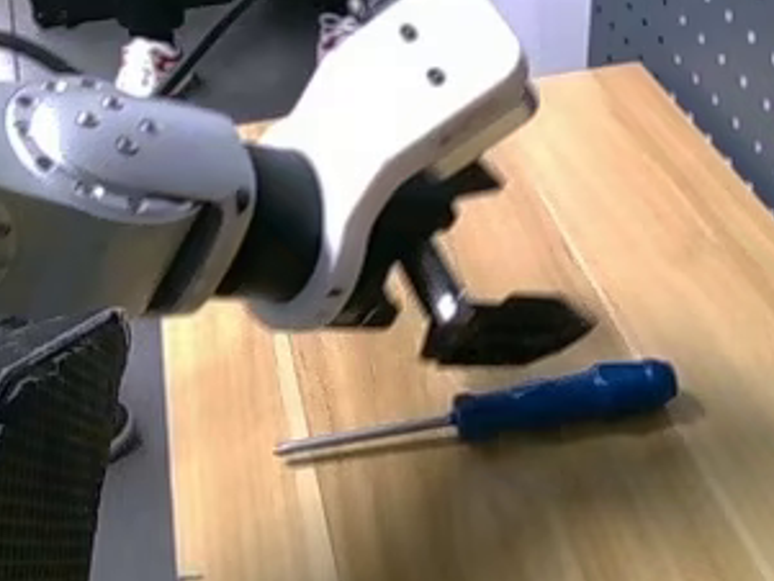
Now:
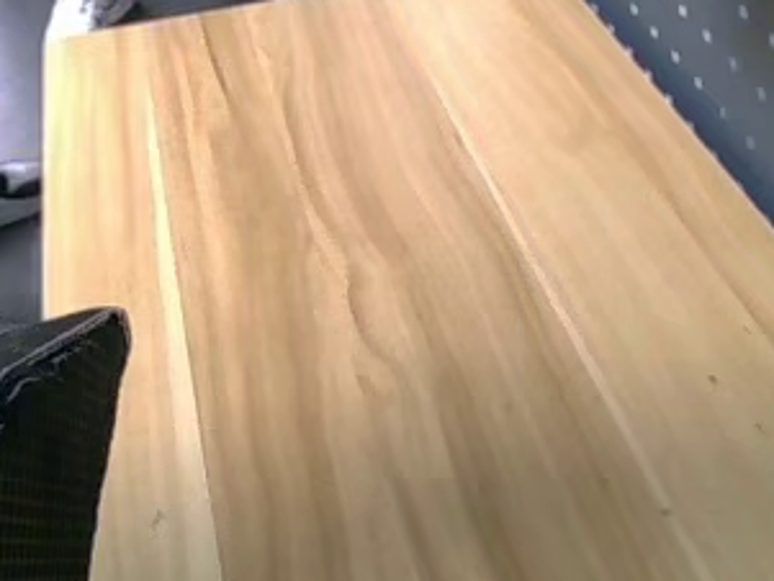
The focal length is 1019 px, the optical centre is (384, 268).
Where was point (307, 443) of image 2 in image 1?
[444, 572]
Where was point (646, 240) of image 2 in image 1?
[768, 365]
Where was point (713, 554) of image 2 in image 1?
out of view
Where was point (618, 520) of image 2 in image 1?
out of view
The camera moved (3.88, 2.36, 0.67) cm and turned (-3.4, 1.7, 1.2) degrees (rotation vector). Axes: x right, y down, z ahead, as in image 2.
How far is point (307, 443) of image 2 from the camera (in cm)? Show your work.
In image 1: (444, 572)
Lens distortion: small
With the camera's turn undone = (444, 572) rotated by (3.4, -1.7, -1.2) degrees = (419, 506)
Parallax in x = 419 - 307 = 112 px
Pixels from centre = 419 - 384 = 35 px
Depth = (focal length * move right - pixels from centre * move ahead) / parallax = (1019 * 3.88 - 35 * 0.67) / 112 = (3953.72 - 23.45) / 112 = 3930.27 / 112 = 35.1 cm
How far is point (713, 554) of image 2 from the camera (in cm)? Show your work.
In image 1: out of view, so can't triangulate
Depth ~ 30.5 cm
